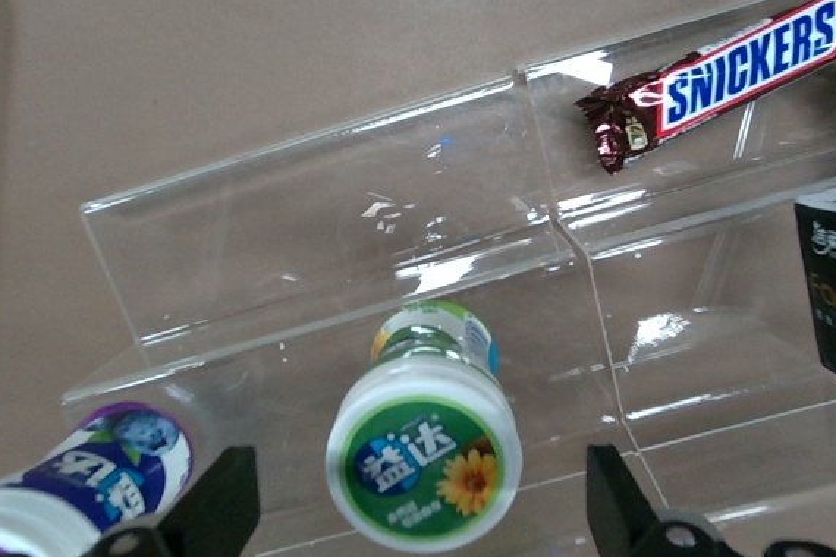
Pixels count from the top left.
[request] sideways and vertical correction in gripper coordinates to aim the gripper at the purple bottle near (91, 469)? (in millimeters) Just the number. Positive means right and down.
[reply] [-120, 26]
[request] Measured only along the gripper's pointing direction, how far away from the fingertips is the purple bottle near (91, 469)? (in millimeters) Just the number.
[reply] 37
